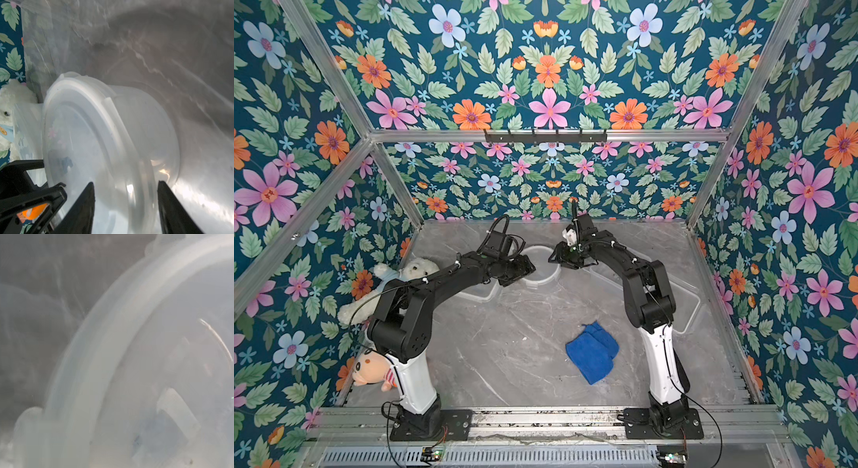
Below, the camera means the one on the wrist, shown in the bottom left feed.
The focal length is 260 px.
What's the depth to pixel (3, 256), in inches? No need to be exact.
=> Roughly 6 inches from the viewpoint.
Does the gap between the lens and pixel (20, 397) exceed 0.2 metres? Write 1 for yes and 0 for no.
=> 0
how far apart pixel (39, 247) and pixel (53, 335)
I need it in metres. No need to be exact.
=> They're about 0.04 metres apart.
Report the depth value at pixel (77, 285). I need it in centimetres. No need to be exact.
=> The camera is 15 centimetres from pixel (77, 285).
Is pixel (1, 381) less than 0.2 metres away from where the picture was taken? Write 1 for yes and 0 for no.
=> 1
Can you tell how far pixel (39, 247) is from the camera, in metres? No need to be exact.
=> Close to 0.15 metres.
